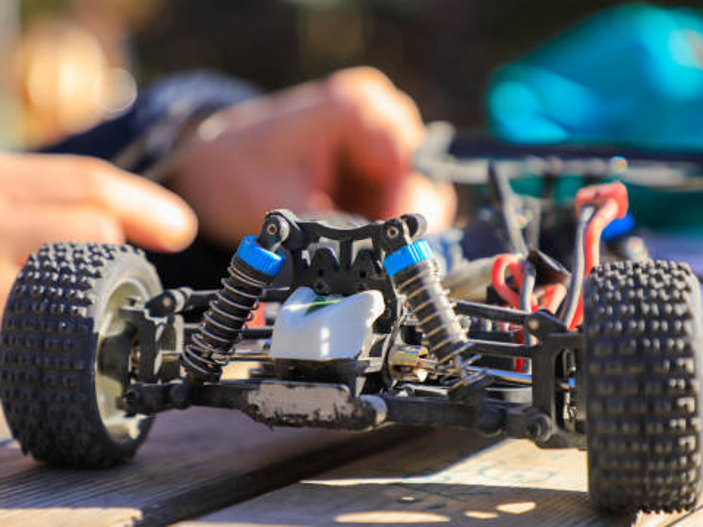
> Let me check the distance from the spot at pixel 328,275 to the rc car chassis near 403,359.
3 cm
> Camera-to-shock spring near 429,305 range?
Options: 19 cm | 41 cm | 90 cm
41 cm
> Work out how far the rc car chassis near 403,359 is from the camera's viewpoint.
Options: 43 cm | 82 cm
43 cm
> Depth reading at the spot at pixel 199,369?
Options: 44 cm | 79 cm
44 cm
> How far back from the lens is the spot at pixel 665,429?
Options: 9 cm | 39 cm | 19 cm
39 cm
